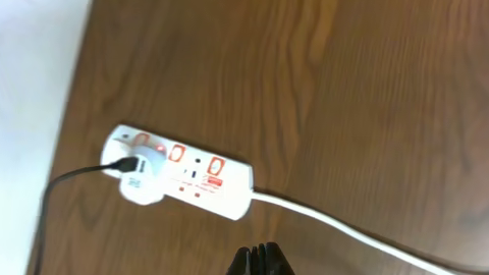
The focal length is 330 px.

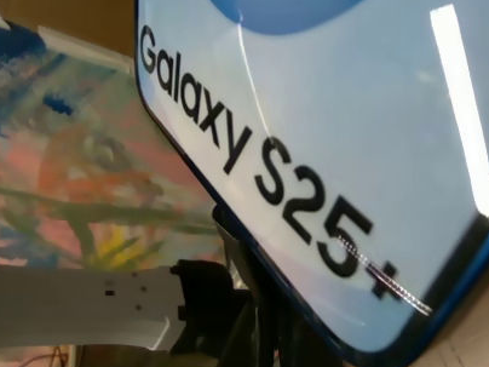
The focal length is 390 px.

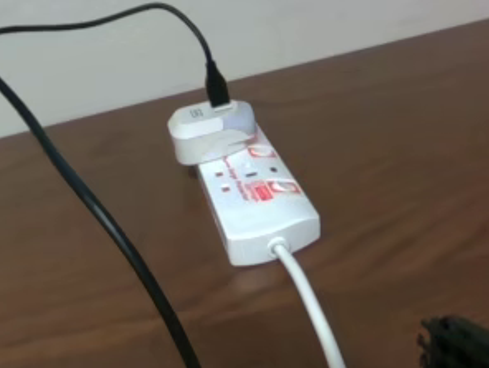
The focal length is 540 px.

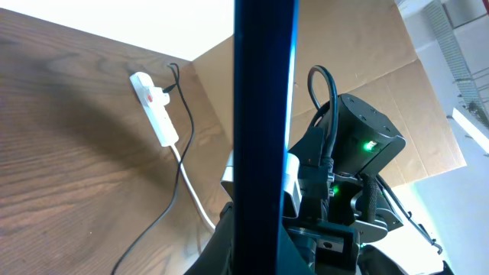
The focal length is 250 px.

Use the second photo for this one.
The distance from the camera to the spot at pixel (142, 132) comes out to 0.945 meters.
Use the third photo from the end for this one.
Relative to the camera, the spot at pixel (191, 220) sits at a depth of 1.205 meters.
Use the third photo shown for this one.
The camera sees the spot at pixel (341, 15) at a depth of 0.637 meters.
